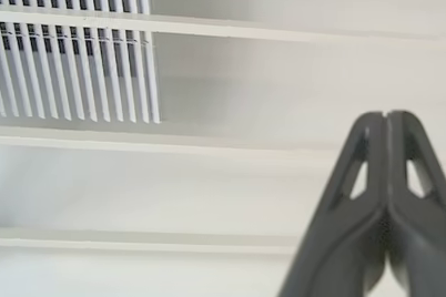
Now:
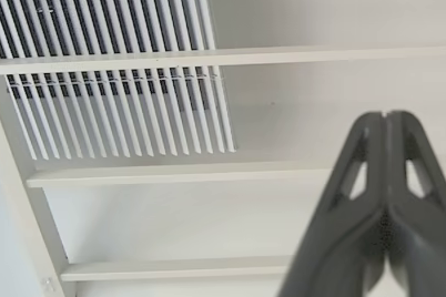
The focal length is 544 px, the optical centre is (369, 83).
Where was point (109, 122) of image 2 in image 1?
[25, 79]
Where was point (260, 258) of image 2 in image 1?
[176, 235]
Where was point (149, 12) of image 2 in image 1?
out of view
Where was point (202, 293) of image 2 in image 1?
[111, 266]
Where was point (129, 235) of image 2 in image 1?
[36, 201]
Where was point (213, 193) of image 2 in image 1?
[133, 164]
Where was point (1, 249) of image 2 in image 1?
out of view
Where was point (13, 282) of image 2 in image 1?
out of view
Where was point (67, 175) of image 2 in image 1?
out of view
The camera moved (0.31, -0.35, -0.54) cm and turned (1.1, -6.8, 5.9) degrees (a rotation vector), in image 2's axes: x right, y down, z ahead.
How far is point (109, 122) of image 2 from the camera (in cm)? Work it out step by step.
Match in image 1: (25, 79)
Lens distortion: small
Without the rotation = (25, 79) rotated by (-1.1, 6.8, -5.9) degrees = (111, 119)
Shift in y = 119 − 122 = -3 px, too small to triangulate
Estimated depth ≈ 88.2 cm
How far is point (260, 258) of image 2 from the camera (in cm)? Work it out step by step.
Match in image 1: (176, 235)
Lens distortion: small
Without the rotation = (176, 235) rotated by (-1.1, 6.8, -5.9) degrees = (262, 257)
Shift in x = 262 − 260 = 2 px, too small to triangulate
Estimated depth ≈ 96.4 cm
